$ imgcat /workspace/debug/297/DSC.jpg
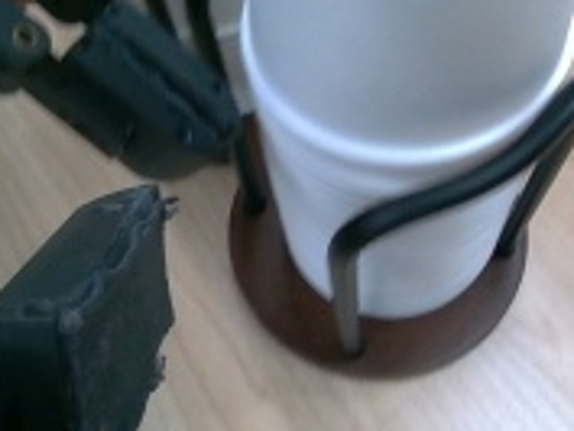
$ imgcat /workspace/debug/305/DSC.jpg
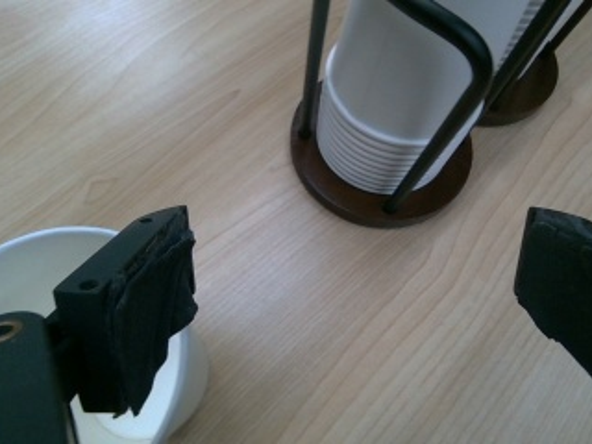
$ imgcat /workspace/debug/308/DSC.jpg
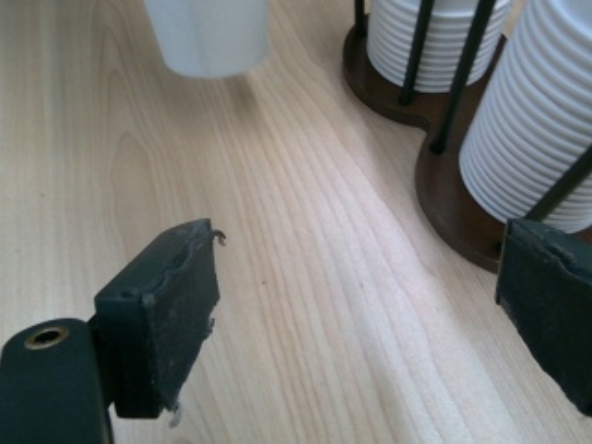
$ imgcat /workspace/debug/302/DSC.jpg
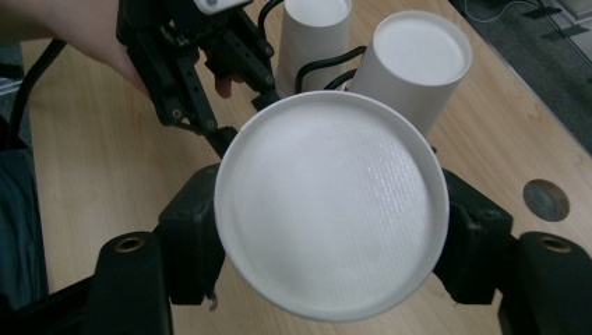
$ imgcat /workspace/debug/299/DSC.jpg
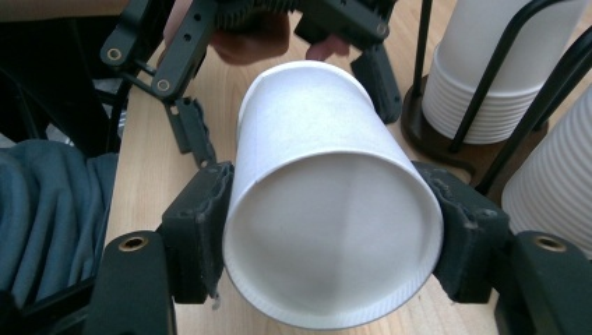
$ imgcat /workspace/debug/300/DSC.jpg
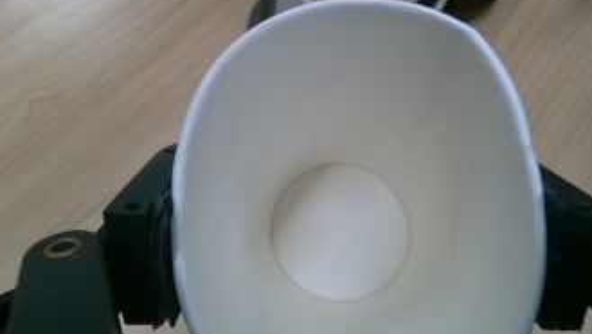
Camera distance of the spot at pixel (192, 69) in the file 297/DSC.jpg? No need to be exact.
6 in
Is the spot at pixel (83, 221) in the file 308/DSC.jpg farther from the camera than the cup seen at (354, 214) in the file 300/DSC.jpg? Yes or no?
yes
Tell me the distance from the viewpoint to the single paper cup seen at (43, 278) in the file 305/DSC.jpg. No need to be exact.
5 in
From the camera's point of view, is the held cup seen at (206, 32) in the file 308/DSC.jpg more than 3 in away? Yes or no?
yes
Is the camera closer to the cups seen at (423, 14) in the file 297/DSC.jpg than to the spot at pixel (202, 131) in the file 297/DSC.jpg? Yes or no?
yes
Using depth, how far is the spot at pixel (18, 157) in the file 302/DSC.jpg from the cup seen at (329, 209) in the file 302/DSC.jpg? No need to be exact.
19 in
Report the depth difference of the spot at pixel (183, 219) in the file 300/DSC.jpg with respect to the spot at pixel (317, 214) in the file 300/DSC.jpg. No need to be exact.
-3 in
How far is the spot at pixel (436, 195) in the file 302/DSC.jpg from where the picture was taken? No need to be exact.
3 in
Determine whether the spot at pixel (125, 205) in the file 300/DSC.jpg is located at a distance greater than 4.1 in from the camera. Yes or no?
no
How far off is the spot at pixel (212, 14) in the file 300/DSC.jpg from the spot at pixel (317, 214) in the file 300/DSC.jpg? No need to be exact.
6 in
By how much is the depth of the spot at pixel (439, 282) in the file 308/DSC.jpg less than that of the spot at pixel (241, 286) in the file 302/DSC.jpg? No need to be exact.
4 in
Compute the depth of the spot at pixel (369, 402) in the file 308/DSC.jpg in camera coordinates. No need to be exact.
7 in
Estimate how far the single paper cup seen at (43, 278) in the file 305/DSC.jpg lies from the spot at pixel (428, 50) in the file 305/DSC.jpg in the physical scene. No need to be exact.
6 in
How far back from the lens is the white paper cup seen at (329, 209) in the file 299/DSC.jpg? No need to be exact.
3 in
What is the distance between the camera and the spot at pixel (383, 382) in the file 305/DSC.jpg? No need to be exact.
8 in
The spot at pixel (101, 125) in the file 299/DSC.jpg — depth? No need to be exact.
18 in
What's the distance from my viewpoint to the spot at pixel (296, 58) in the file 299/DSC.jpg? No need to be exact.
14 in
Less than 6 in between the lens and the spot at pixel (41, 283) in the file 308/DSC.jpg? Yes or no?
no
